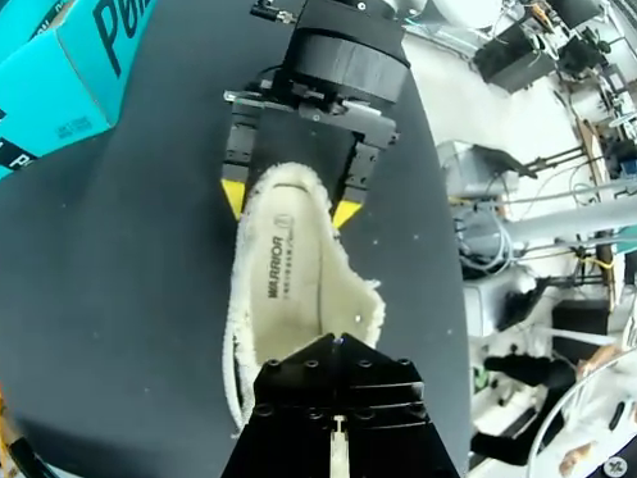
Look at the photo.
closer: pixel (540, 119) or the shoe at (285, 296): shoe at (285, 296)
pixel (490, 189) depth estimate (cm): 98.2
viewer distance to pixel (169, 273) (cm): 21.6
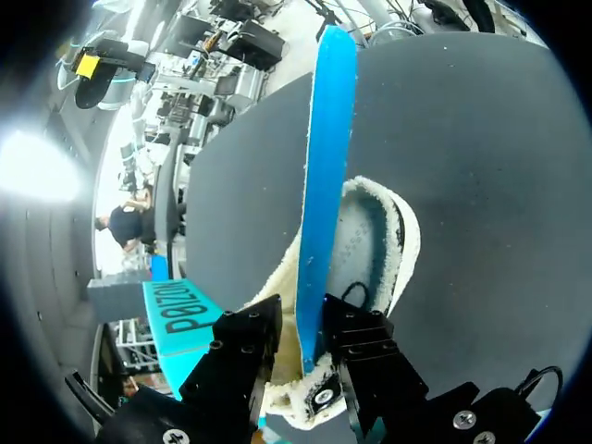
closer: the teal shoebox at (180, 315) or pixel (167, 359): pixel (167, 359)
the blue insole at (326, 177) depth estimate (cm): 6.9
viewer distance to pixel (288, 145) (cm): 22.5
